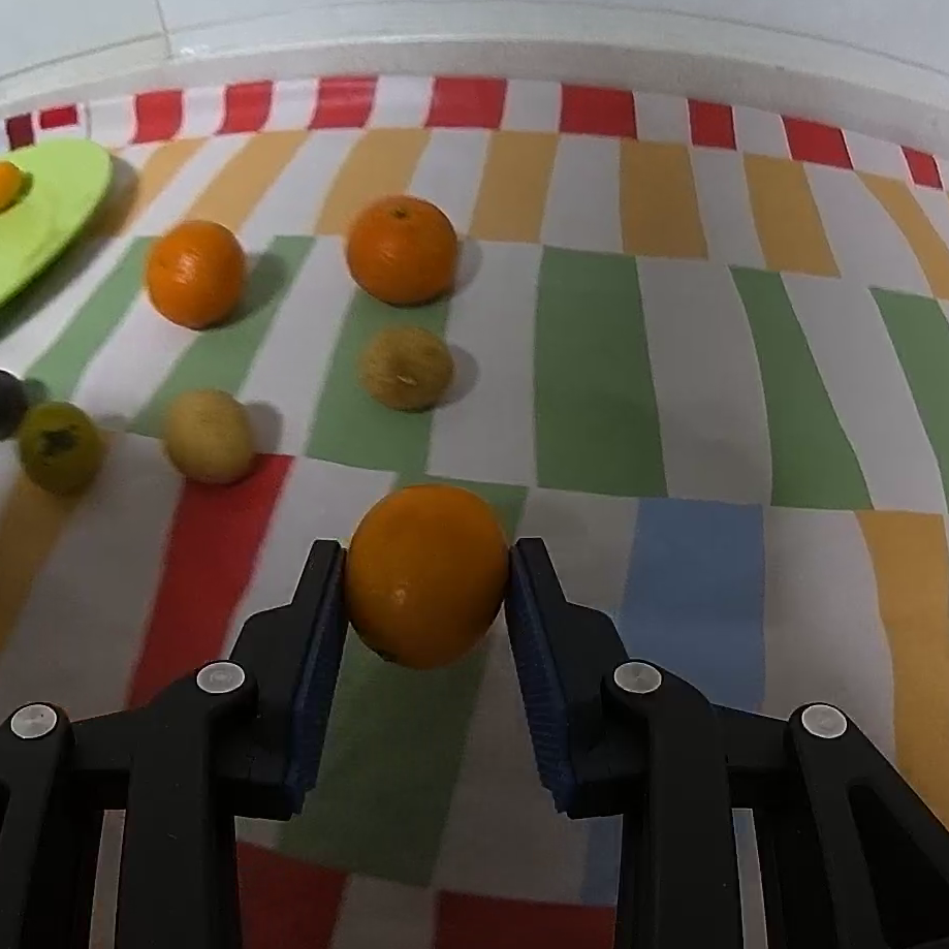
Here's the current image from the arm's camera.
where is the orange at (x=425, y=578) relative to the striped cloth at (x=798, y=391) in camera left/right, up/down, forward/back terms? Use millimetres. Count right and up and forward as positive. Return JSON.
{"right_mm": -126, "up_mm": -30, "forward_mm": -89}
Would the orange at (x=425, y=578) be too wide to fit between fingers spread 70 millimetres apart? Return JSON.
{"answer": false}
